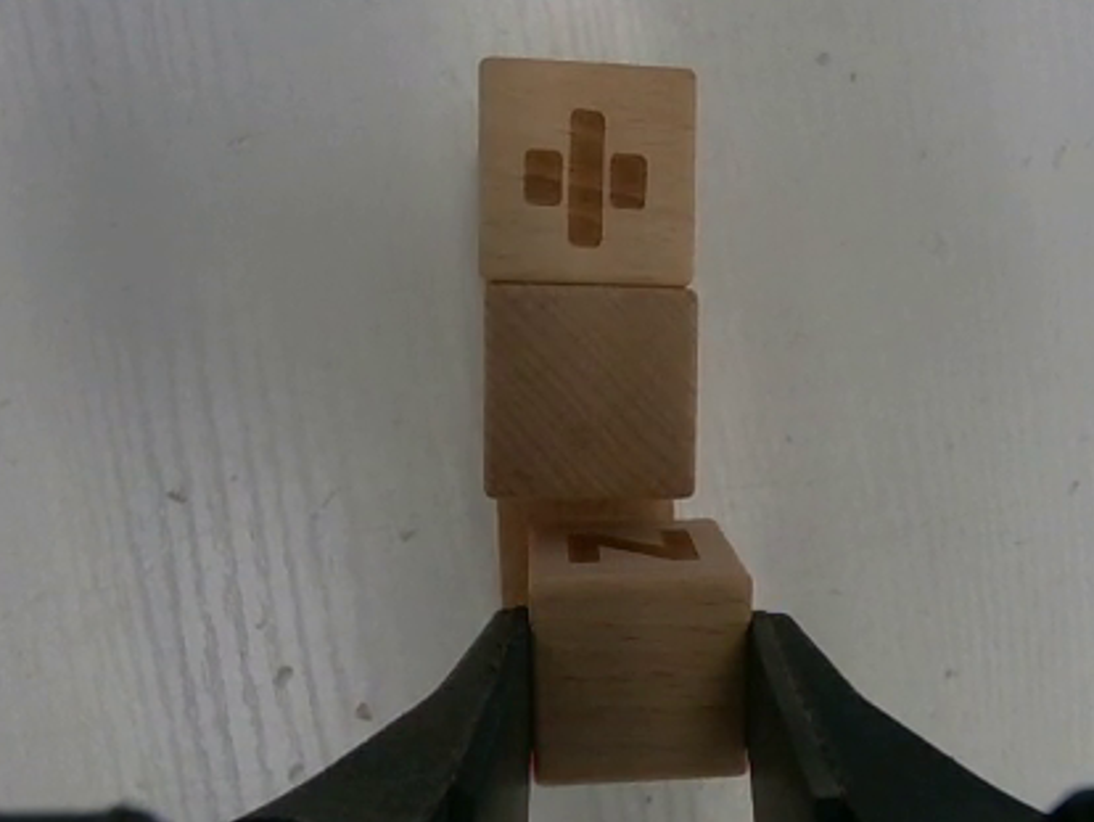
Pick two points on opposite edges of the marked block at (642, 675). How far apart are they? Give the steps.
True size ≈ 3.6 cm
Endpoints: (638, 526), (646, 780)
Size in pixels = √((646 − 638)² + (780 − 526)²) = 254 px
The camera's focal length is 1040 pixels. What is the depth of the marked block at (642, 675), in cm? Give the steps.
Depth = focal length × true size / size in pixels = 1040 × 3.6 / 254 = 14.7 cm
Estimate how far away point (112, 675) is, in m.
0.177
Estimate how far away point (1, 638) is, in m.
0.174
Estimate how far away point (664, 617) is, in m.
0.131
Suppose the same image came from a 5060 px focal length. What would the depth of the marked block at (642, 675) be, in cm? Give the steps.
Depth = focal length × true size / size in pixels = 5060 × 3.6 / 254 = 71.7 cm
